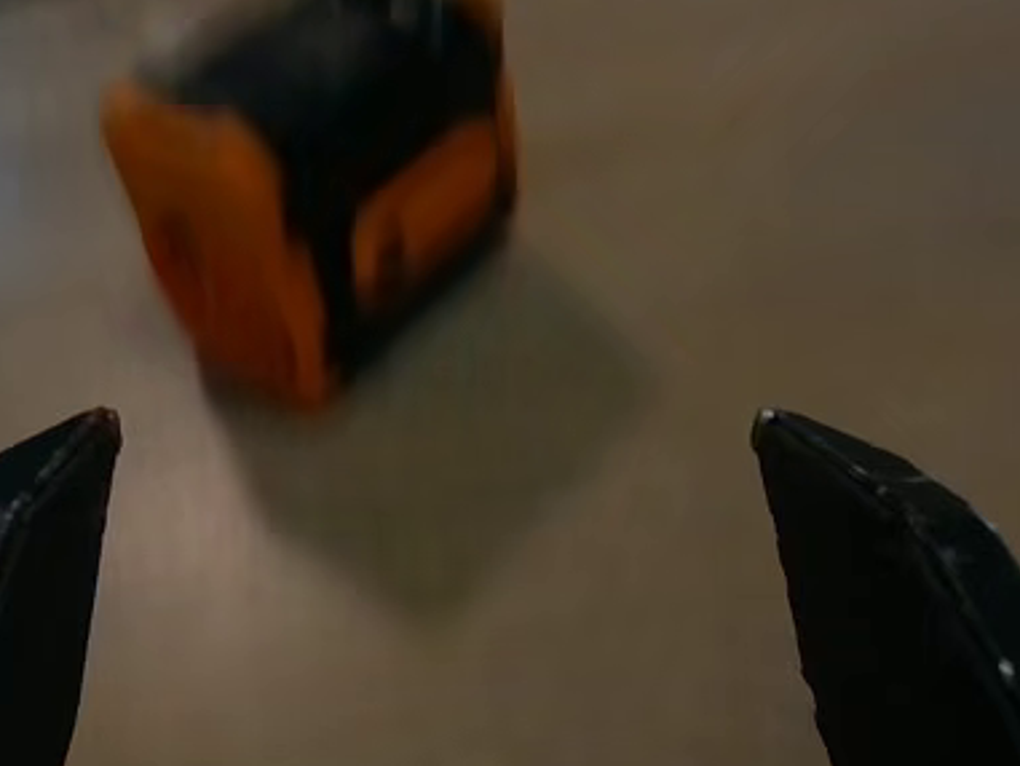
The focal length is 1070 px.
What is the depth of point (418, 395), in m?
0.252
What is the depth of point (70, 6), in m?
0.442
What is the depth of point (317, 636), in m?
0.206
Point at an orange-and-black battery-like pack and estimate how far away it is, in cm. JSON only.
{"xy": [317, 188], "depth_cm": 21.7}
